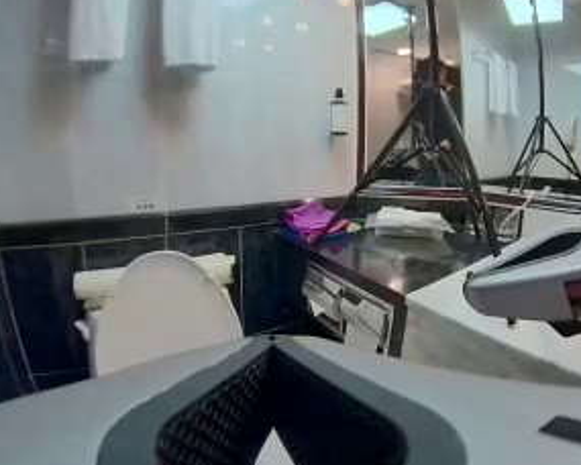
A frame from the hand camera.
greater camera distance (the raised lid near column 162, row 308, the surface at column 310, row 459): the raised lid near column 162, row 308
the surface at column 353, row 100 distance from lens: 42 inches
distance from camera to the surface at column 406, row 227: 37 inches
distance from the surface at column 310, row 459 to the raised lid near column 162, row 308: 27 inches
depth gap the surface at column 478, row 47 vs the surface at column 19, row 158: 19 inches
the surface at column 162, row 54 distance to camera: 26 inches
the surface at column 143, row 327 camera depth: 26 inches
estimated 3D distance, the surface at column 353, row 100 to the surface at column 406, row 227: 20 inches
